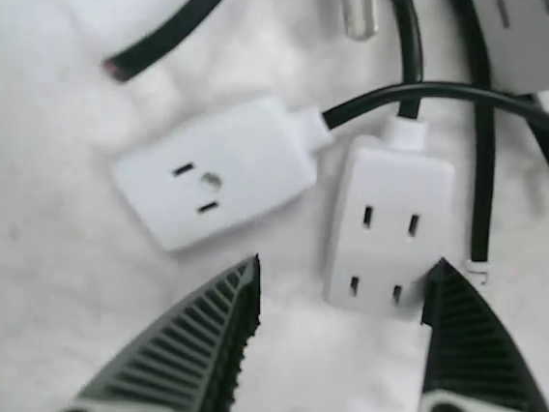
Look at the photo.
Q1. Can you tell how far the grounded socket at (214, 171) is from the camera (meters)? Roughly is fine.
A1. About 0.12 m.

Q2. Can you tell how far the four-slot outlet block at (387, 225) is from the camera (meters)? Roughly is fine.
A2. About 0.12 m.

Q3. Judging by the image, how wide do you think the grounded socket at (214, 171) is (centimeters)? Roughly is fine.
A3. About 3 cm.

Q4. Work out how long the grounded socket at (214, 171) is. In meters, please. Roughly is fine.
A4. About 0.06 m.

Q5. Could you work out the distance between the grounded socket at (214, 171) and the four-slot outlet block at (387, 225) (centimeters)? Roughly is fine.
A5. About 5 cm.

